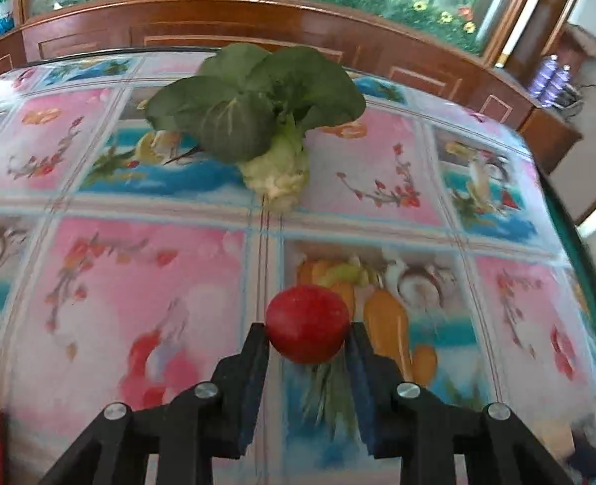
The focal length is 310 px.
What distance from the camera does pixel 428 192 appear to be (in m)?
0.24

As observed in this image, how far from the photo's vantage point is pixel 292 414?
122mm

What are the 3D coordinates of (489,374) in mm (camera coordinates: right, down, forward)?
(118, 81, 150)

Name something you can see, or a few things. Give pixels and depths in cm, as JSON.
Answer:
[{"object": "glossy cloth", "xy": [135, 288], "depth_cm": 14.1}, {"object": "wooden cabinet", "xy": [260, 25], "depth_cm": 78.6}, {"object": "small red round fruit", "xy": [307, 324], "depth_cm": 10.7}, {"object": "leafy green vegetable", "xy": [255, 117], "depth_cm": 15.7}]

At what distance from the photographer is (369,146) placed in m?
0.25

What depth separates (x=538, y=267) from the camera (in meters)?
0.22

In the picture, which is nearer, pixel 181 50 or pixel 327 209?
pixel 327 209

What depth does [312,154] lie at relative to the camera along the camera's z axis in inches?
8.96

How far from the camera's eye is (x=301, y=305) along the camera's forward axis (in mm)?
110

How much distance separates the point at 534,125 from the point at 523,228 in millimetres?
1055

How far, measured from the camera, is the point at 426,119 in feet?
0.92

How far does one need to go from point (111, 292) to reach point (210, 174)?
10.1 centimetres

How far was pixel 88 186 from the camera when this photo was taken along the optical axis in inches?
6.74

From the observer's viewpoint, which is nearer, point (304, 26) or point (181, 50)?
point (181, 50)

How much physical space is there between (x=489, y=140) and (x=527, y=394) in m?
0.28

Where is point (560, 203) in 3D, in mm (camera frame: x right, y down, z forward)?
(342, -54, 291)

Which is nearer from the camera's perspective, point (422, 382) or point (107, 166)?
point (422, 382)

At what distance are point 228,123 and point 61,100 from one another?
8.42 inches
